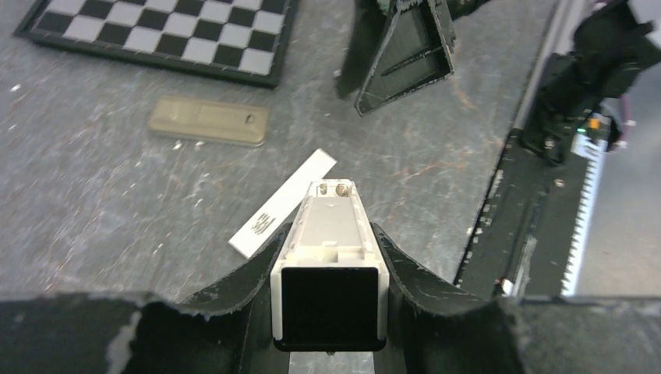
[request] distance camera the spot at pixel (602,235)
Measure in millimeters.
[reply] roughly 418 millimeters
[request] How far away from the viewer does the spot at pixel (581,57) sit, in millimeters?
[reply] roughly 398 millimeters
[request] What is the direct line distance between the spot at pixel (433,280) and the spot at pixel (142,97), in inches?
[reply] roughly 17.3 inches
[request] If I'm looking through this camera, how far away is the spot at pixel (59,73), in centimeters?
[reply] roughly 40.7 centimeters
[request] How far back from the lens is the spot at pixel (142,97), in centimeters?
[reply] roughly 40.9 centimeters
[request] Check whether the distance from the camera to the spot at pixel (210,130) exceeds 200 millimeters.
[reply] yes
